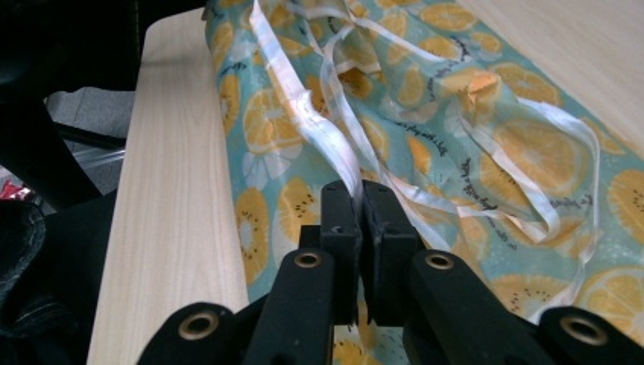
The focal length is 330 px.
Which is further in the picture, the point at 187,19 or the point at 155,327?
the point at 187,19

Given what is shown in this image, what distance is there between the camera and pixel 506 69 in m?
0.23

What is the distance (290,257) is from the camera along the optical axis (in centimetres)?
7.0

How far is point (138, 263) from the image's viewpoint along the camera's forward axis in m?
0.23

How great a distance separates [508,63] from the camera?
238mm

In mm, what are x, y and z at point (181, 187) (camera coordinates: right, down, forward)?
(-110, 4, 258)

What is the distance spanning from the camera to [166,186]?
0.26 m

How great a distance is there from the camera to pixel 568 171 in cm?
17.9

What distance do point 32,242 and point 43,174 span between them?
180mm

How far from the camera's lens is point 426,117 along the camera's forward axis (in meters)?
0.23

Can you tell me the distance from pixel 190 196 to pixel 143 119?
118 mm

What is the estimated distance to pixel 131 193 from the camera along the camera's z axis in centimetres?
26.4

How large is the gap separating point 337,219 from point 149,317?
0.18 meters

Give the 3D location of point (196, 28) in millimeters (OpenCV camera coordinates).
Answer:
(-151, -187, 397)

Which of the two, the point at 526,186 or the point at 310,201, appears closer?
the point at 310,201

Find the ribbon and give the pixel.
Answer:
(319,130)

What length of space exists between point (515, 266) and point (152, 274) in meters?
0.22

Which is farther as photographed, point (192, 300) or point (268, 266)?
point (192, 300)
